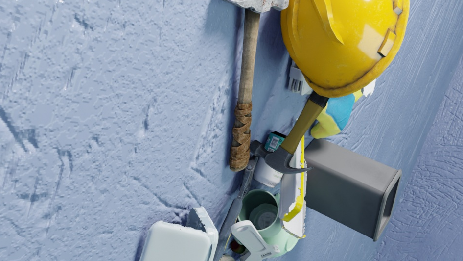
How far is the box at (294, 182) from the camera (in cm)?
88.1
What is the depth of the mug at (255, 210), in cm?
89.2
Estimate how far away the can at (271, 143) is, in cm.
86.3
